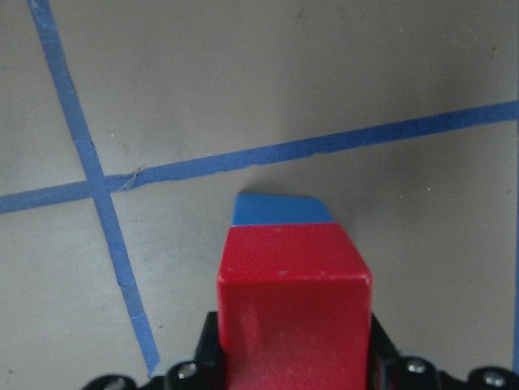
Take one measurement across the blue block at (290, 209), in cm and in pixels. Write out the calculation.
Actual size ≈ 5.0 cm
Opposite edges: (234, 209), (326, 209)
Apparent size = 326 − 234 = 92 px
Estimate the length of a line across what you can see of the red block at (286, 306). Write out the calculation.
Actual size ≈ 4.8 cm
Opposite edges: (218, 306), (370, 306)
Apparent size = 370 − 218 = 152 px
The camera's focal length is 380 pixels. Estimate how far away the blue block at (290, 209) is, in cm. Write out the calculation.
Depth = focal length × actual size ÷ apparent size = 380 × 5.0 ÷ 92 = 20.7 cm
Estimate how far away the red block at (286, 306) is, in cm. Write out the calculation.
Depth = focal length × actual size ÷ apparent size = 380 × 4.8 ÷ 152 = 12.0 cm
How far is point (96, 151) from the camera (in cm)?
20.3
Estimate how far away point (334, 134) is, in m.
0.203
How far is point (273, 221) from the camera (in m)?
0.176
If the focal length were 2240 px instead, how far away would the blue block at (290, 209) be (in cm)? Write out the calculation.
Depth = focal length × actual size ÷ apparent size = 2240 × 5.0 ÷ 92 = 121.7 cm
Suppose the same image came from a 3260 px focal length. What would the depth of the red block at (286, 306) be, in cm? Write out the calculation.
Depth = focal length × actual size ÷ apparent size = 3260 × 4.8 ÷ 152 = 102.9 cm
